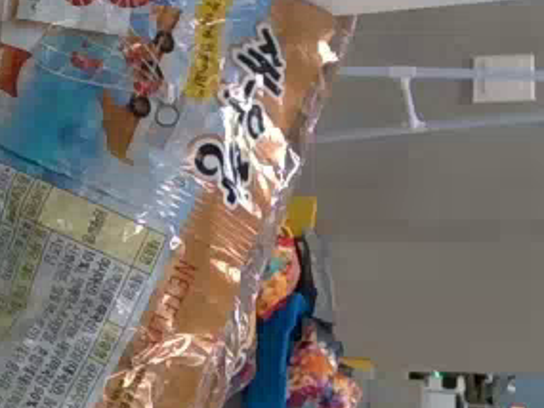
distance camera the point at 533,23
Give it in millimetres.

1623 mm.

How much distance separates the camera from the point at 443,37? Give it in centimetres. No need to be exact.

171 cm.

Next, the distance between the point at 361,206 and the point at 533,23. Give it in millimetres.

544 mm.

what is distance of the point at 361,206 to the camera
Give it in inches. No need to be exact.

60 in.

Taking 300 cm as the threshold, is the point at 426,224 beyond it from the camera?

No.

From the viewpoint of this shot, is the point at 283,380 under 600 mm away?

No.

